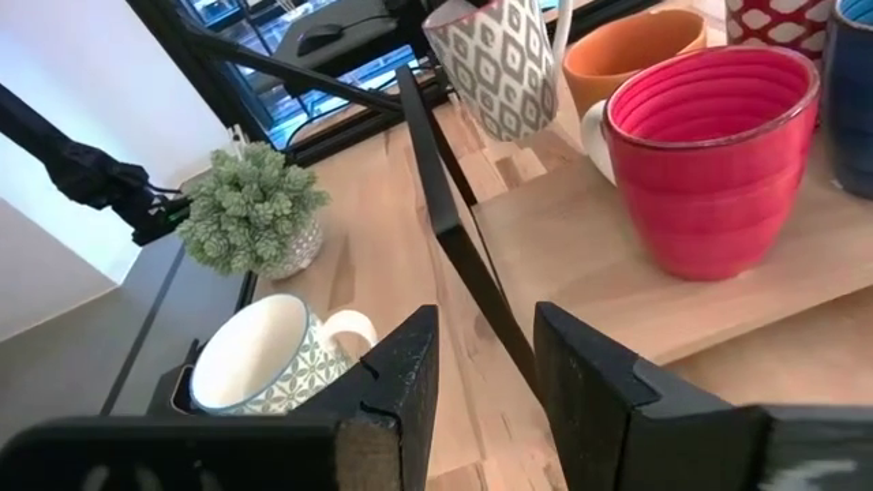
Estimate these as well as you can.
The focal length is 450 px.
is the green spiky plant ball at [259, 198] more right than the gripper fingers No
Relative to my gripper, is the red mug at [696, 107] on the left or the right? Horizontally, the red mug at [696, 107] is offset from the gripper to the right.
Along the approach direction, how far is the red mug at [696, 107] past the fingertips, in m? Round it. Only counting the approach direction, the red mug at [696, 107] is forward of the fingertip plane by 0.16 metres.
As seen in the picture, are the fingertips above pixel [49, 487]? Yes.
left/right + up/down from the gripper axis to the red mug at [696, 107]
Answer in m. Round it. To center the red mug at [696, 107] on the tool axis, the gripper moves 0.13 metres right and 0.04 metres up.
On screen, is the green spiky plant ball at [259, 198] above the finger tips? Yes.
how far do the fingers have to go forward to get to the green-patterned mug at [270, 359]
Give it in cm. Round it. In the pointing direction, the distance still to close between the jaws and the green-patterned mug at [270, 359] is 17 centimetres.
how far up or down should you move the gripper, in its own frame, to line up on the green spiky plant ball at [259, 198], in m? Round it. In the gripper frame, the vertical correction needed to align with the green spiky plant ball at [259, 198] is 0.05 metres down.
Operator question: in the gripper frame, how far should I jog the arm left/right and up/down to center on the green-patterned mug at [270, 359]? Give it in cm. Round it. The in-plane displacement from the gripper axis to the green-patterned mug at [270, 359] amounts to 13 centimetres left and 13 centimetres down.
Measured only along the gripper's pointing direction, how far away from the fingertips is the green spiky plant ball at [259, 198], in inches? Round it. The remaining forward travel before the fingers are even with the green spiky plant ball at [259, 198] is 13 inches.
